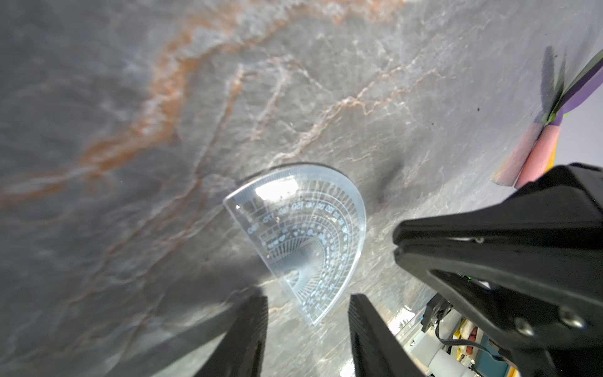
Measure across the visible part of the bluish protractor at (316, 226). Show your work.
True size ~ 5.7 cm
Edges: (264, 264), (360, 196)
Size in pixels = sqrt((360 - 264)**2 + (264 - 196)**2) = 118 px
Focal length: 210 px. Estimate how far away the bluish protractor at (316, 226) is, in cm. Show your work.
Distance = focal length * true size / size in pixels = 210 * 5.7 / 118 = 10.1 cm
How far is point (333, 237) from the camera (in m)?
0.11
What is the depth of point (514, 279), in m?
0.07
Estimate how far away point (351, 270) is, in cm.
13.3
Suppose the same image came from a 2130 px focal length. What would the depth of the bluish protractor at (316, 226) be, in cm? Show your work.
Distance = focal length * true size / size in pixels = 2130 * 5.7 / 118 = 102.9 cm
